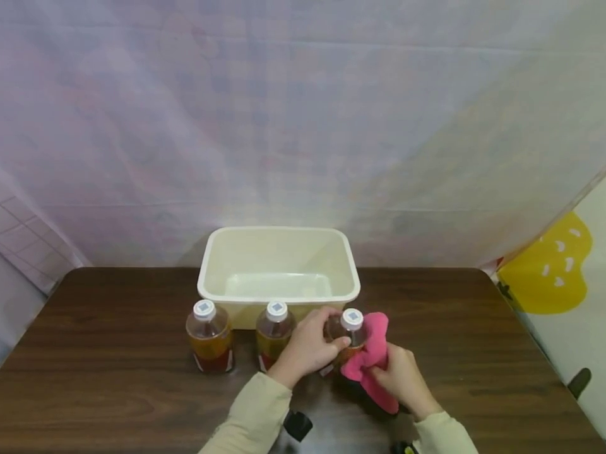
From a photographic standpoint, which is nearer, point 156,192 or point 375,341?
point 375,341

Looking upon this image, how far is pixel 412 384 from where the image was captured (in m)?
0.42

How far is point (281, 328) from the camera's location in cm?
46.6

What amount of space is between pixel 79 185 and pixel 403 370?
1.922ft

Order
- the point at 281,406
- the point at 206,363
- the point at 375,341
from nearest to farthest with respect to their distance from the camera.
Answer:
the point at 281,406 < the point at 375,341 < the point at 206,363

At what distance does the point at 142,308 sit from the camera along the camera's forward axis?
625 millimetres

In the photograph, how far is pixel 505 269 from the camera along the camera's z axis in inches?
30.22

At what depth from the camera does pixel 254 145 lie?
0.47 metres

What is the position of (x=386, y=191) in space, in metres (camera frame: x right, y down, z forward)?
(0.146, -0.069, 0.549)

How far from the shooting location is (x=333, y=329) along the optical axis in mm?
471

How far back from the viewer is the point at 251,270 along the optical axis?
687 millimetres

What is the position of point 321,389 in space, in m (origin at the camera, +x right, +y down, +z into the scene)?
(0.032, 0.311, 0.534)

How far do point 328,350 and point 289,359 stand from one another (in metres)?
0.05

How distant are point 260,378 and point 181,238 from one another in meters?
0.38

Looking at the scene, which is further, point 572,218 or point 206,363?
point 572,218

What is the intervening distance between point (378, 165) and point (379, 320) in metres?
0.27

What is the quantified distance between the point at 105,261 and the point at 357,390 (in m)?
0.60

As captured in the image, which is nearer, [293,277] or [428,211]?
[428,211]

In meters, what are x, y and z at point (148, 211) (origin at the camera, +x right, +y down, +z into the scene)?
(-0.285, -0.032, 0.566)

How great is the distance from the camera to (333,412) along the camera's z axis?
508mm

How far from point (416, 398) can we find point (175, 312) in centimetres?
46.9

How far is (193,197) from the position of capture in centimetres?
55.6

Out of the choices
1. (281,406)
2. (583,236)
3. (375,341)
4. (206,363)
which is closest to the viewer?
(281,406)
